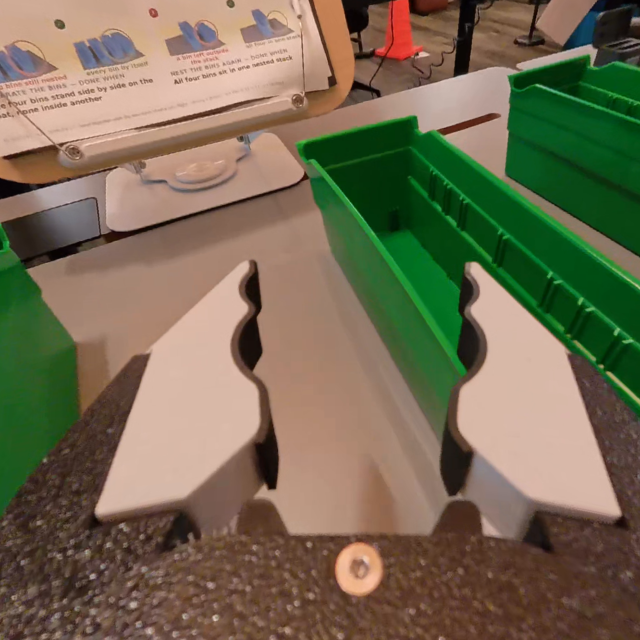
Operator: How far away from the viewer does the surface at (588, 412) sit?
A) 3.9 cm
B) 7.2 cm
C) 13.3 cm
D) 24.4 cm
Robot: B) 7.2 cm
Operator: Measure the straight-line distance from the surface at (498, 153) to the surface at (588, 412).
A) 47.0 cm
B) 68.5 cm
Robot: A) 47.0 cm
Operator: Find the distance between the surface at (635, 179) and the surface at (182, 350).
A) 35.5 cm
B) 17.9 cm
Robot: A) 35.5 cm
